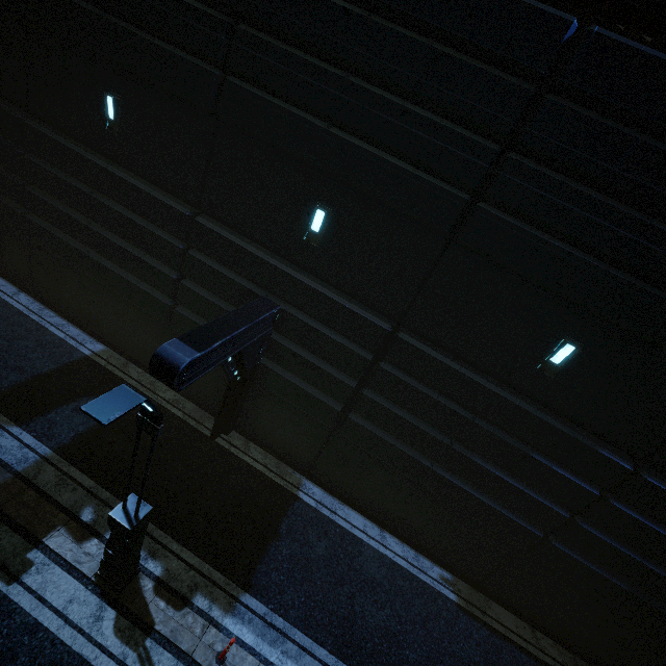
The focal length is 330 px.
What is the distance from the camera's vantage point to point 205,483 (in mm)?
9180

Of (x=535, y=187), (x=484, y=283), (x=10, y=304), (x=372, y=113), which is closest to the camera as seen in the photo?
(x=535, y=187)

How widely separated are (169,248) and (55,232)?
14.8ft

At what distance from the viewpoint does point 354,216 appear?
7.48 metres

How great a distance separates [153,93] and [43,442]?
29.6 ft

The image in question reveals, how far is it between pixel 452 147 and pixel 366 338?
14.2ft

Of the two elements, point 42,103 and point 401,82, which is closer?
point 401,82

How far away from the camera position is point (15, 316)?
1108 cm

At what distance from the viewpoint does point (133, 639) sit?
20.5 feet

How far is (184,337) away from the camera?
240 inches

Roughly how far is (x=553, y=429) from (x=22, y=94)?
53.6 ft

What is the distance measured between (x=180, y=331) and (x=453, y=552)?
414 inches

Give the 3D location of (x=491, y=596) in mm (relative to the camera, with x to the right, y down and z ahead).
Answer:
(4736, 7872, 9938)

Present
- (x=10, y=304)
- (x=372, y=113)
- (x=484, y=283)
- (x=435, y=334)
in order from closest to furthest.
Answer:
(x=372, y=113), (x=484, y=283), (x=435, y=334), (x=10, y=304)

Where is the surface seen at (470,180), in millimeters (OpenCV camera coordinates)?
(2619, -2895, 6324)

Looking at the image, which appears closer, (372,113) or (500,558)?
(372,113)

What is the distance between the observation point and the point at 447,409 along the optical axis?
8.12 m

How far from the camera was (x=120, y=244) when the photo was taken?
978cm

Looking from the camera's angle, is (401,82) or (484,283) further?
(484,283)

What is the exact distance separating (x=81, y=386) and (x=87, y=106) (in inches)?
305

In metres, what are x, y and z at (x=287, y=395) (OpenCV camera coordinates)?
(-1.31, 1.82, 9.64)

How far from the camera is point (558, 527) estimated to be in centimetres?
844

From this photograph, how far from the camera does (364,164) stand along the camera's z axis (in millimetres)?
6844
